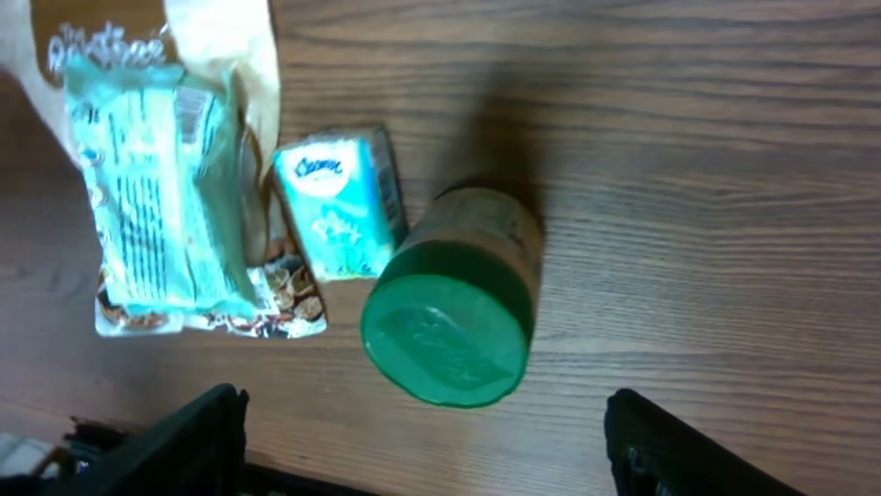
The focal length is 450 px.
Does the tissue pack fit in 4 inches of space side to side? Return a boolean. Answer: true
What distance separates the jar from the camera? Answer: around 6.4 inches
